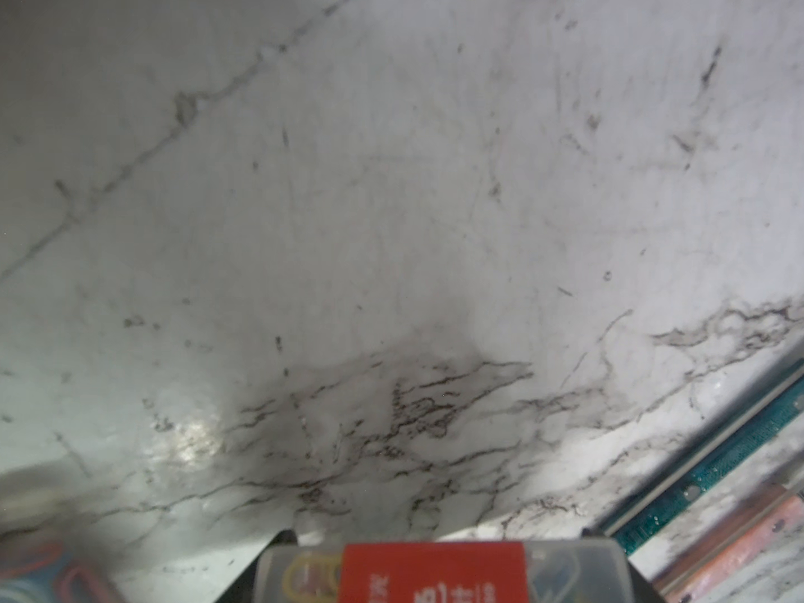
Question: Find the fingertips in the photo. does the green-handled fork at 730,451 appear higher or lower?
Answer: Higher.

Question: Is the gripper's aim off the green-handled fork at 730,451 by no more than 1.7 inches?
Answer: Nope.

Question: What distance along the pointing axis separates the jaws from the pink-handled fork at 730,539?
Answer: Approximately 1.5 inches.

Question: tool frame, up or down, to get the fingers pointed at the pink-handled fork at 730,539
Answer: Down.

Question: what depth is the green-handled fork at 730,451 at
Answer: Approximately 5.0 inches.

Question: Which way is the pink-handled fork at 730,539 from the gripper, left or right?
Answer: Right.

